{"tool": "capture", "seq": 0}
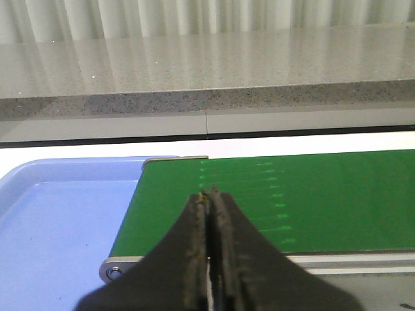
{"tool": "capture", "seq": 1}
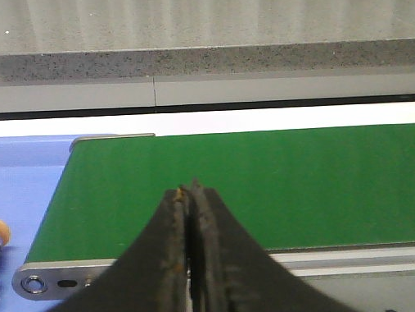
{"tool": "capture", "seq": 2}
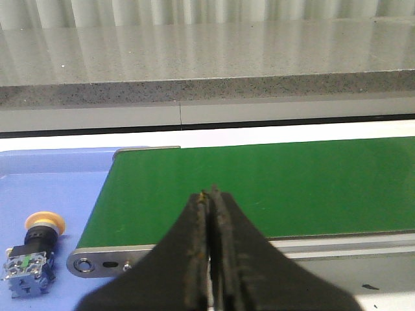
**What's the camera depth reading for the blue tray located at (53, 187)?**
Its depth is about 42.4 cm.

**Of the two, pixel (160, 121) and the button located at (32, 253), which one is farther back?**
Pixel (160, 121) is deeper.

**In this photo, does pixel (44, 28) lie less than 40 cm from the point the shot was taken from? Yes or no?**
no

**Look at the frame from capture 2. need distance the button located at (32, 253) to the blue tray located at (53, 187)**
The distance is about 14.9 cm.

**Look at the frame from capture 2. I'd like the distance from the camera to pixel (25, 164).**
Looks like 45.3 cm.

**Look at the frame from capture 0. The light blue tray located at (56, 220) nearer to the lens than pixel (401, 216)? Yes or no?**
no

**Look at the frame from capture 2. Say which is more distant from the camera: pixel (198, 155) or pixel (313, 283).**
I think pixel (198, 155).

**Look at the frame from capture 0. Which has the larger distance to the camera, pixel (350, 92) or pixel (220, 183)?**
Pixel (350, 92) is further.

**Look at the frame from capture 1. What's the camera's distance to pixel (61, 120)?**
54.5 cm or so.

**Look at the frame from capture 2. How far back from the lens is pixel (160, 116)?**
That's 56.1 cm.

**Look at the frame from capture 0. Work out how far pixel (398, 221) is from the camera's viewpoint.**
About 26.8 cm.

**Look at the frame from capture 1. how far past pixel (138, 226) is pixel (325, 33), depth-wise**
I'd say 27.5 cm.

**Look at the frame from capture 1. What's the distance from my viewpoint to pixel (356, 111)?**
Estimated at 54.3 cm.

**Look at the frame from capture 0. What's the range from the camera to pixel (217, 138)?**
It's about 57.9 cm away.

